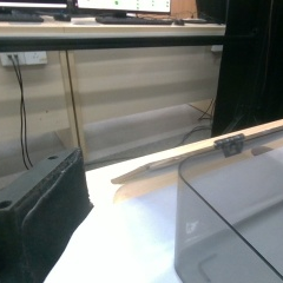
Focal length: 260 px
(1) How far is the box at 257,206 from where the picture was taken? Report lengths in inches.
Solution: 10.5 inches
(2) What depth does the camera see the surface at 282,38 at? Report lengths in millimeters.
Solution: 1195 millimeters
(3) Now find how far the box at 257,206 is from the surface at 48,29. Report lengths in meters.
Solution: 1.141 meters
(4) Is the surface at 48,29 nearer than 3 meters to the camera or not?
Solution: Yep
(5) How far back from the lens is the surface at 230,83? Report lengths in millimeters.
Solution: 1311 millimeters
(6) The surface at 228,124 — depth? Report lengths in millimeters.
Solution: 1454 millimeters
